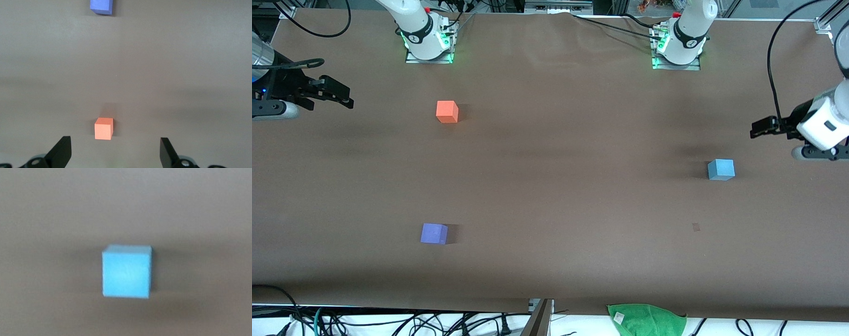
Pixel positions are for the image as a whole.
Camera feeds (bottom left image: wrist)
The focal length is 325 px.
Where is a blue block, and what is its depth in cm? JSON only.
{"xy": [126, 271], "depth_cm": 42.2}
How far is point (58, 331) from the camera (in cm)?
50.4
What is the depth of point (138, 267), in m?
0.421
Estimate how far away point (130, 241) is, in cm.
46.5
